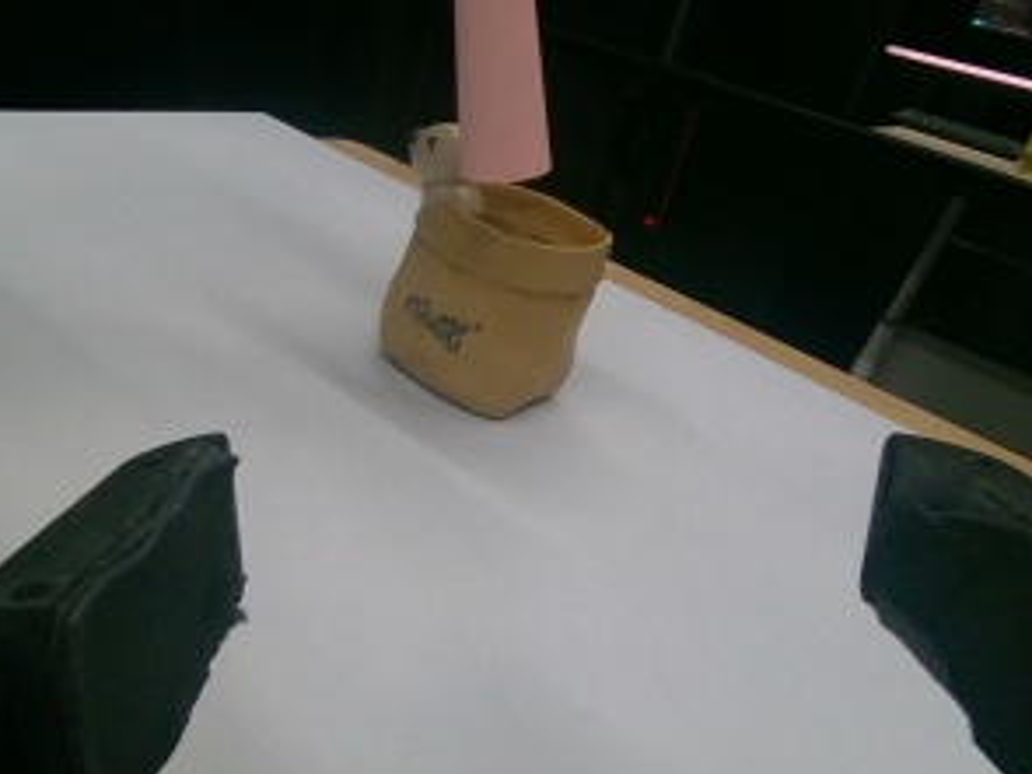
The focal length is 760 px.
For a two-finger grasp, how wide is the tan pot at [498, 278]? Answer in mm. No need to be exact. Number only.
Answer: 75
